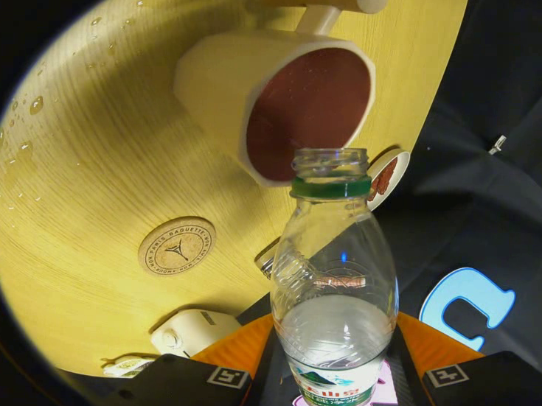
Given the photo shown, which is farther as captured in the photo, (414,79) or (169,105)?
(414,79)

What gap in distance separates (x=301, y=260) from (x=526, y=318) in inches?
35.44

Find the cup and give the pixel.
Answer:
(280, 96)

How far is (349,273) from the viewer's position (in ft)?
0.277

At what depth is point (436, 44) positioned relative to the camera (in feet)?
0.900

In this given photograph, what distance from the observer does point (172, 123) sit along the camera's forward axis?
16.7 centimetres

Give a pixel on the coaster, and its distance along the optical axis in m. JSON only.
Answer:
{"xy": [177, 246], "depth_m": 0.259}

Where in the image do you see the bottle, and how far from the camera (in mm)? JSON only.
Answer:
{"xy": [333, 284], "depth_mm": 85}

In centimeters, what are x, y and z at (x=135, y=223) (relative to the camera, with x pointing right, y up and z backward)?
(-13.0, -1.9, -20.0)

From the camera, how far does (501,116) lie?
1.723 feet

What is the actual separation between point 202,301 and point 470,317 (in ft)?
2.247

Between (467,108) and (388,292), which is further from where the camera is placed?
(467,108)

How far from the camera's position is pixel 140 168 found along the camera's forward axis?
17.4cm

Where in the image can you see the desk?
(81, 159)

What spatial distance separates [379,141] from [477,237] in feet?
1.725

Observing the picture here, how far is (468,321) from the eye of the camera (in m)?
0.421

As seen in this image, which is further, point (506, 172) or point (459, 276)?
point (506, 172)

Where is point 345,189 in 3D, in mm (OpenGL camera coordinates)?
(27, 6, -84)

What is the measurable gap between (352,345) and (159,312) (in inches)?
12.37

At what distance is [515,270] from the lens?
44.4 cm

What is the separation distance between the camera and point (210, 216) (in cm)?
26.8
